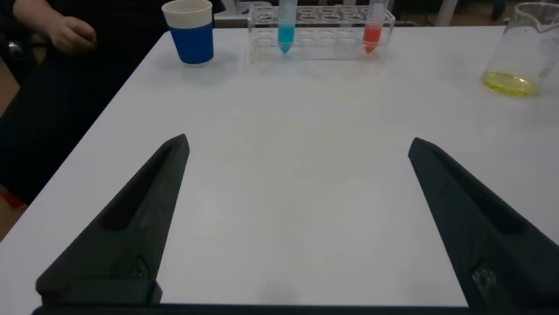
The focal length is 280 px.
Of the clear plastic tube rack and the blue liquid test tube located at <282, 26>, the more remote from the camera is the clear plastic tube rack.
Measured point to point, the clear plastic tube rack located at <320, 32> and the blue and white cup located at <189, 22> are 27.3cm apart.
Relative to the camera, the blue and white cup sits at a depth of 42.6cm.
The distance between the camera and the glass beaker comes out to 37.1cm.
